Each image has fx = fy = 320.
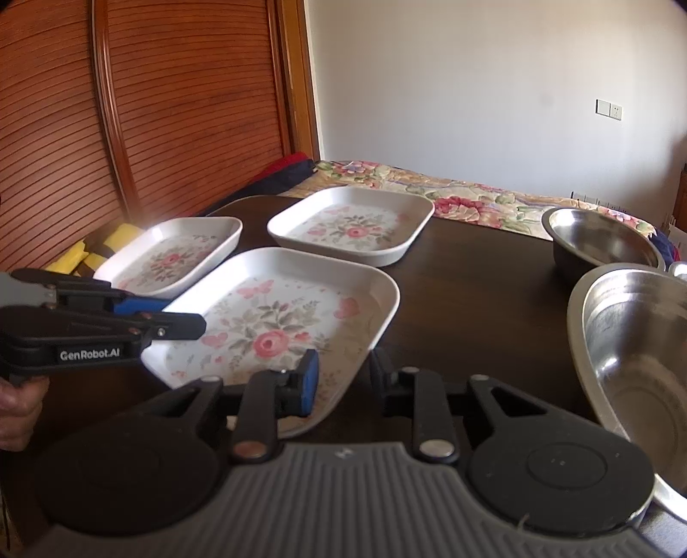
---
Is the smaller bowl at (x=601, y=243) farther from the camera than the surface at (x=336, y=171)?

no

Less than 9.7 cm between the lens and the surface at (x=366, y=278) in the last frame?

no

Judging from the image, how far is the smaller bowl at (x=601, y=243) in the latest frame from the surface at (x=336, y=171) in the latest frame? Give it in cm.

112.1 cm

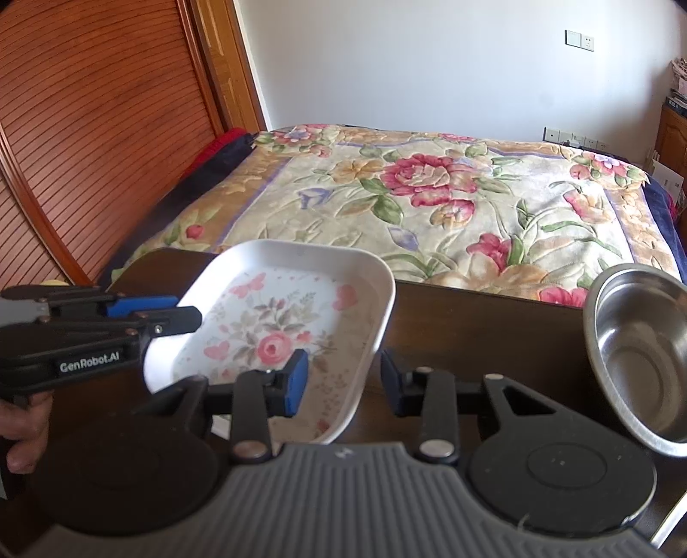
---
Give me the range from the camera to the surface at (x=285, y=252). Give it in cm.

23.8 cm

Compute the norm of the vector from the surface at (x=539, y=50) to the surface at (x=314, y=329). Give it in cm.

177.0 cm

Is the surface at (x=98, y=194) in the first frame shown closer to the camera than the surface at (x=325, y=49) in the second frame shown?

yes

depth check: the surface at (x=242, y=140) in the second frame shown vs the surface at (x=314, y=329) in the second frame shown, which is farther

the surface at (x=242, y=140) in the second frame shown

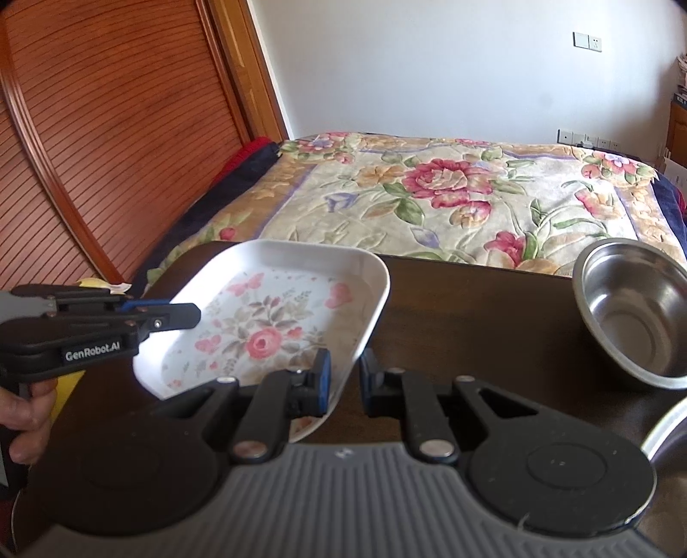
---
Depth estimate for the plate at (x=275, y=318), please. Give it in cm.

19.0 cm

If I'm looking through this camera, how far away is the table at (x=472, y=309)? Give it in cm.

21.3 cm

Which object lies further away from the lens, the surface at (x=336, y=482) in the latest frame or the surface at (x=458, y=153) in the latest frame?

the surface at (x=458, y=153) in the latest frame

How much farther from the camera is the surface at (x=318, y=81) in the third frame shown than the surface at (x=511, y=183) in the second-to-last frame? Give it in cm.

93.8 cm

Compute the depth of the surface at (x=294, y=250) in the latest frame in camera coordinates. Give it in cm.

21.5 cm

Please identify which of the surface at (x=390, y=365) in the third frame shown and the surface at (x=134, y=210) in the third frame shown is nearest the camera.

the surface at (x=390, y=365) in the third frame shown

